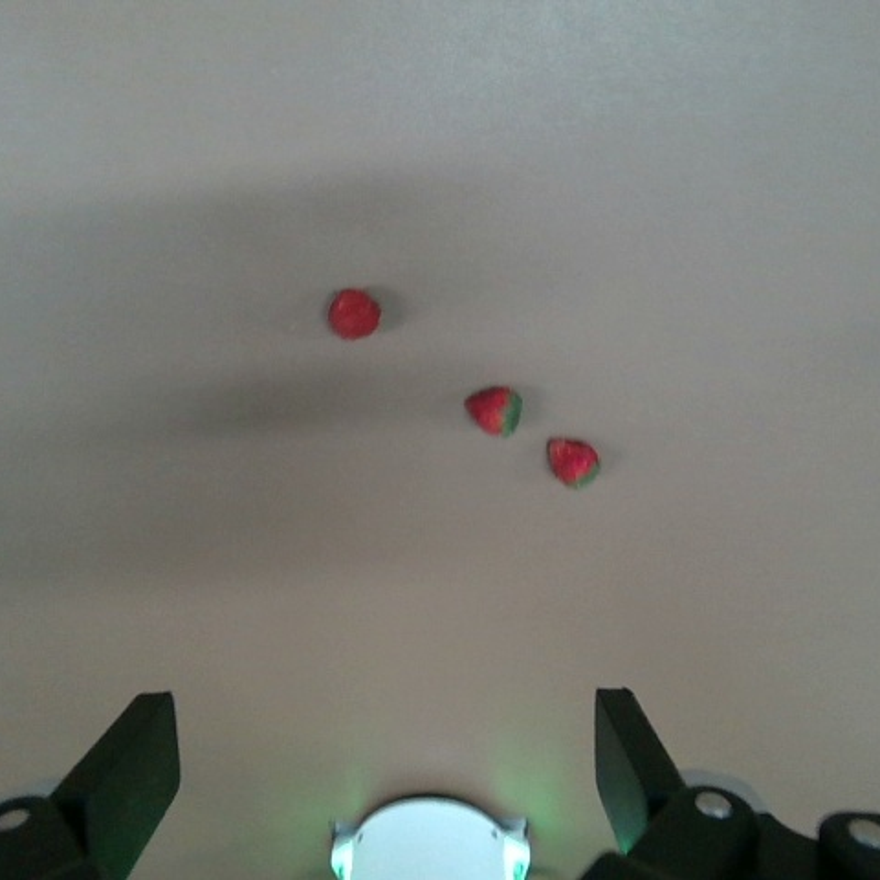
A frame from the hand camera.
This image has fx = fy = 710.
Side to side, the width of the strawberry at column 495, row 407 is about 3 centimetres.
